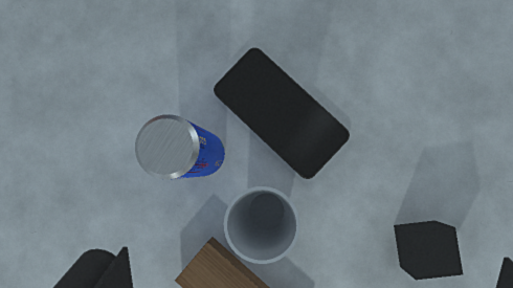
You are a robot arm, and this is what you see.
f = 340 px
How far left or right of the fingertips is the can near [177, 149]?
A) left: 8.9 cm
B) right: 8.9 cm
A
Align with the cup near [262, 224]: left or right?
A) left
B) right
A
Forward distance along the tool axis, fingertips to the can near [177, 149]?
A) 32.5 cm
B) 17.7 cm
B
